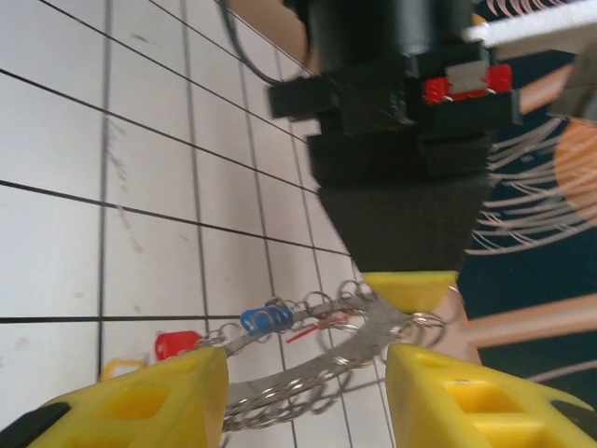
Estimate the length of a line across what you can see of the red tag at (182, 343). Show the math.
Real span ≈ 3.9 cm
Edge pixels: (155, 347), (197, 342)
Span in pixels = √((197 - 155)² + (347 - 342)²) = 42 px
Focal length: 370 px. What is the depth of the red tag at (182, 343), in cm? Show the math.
Depth = focal length · real span / span in pixels = 370 · 3.9 / 42 = 34.4 cm
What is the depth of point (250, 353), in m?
0.385
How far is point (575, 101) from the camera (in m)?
0.111
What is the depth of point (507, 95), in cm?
8.7
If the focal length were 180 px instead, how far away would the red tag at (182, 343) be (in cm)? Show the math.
Depth = focal length · real span / span in pixels = 180 · 3.9 / 42 = 16.7 cm
